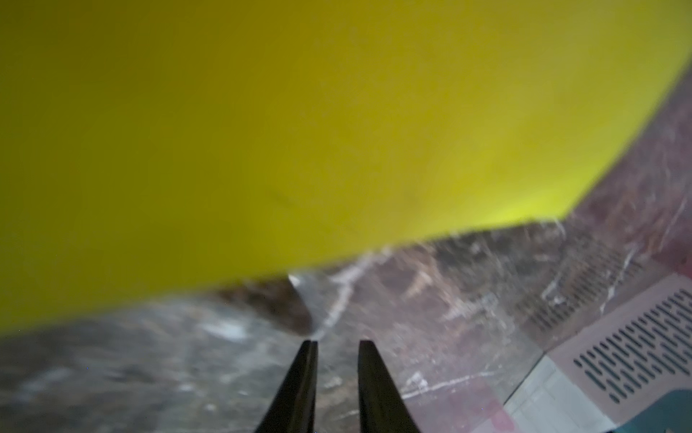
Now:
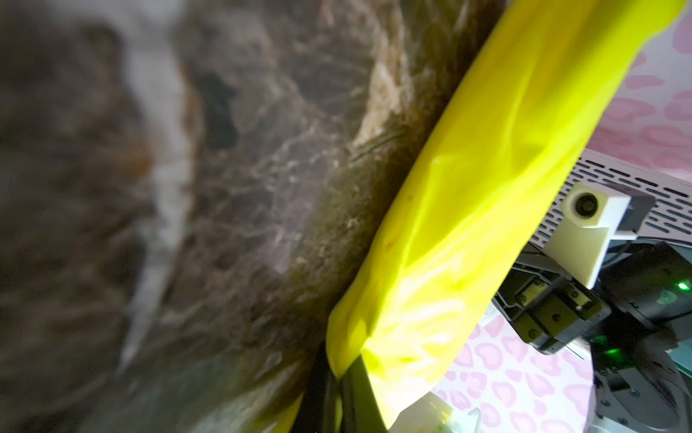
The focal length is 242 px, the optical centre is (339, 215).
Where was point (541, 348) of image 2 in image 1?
out of view
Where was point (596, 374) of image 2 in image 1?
out of view
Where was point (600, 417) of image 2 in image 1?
out of view
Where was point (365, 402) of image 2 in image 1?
moved
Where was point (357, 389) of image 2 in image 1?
moved
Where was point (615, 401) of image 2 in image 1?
out of view
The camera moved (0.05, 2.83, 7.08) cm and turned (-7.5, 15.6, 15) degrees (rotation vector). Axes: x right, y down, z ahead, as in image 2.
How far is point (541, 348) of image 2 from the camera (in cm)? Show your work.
Same point in image 1: out of view, so can't triangulate
Estimated depth: about 22.7 cm
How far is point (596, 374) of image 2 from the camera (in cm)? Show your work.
Same point in image 1: out of view, so can't triangulate
Estimated depth: about 25.8 cm
